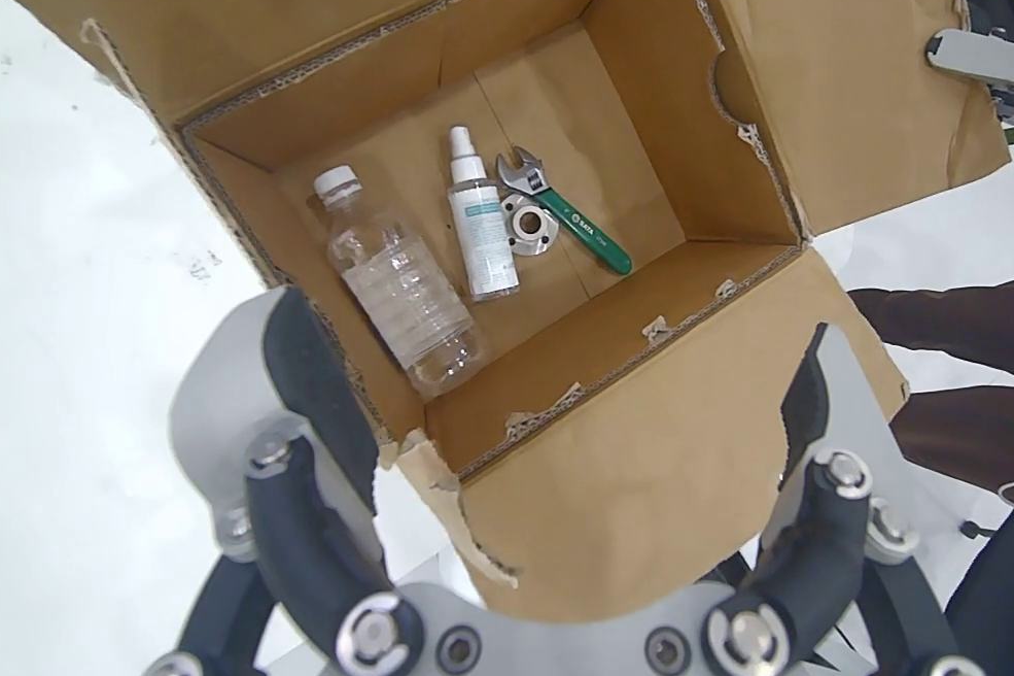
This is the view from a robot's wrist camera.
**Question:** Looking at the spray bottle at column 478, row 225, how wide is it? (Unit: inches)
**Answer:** 1.5 in

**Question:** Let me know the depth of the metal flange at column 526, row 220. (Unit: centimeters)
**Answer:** 41.7 cm

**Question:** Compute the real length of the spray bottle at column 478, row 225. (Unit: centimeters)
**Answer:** 13.4 cm

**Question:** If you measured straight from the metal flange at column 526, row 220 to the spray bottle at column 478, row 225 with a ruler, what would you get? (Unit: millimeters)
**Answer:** 52 mm

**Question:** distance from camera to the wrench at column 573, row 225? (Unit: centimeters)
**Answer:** 42.0 cm

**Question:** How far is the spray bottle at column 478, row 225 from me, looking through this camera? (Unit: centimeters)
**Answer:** 37.9 cm

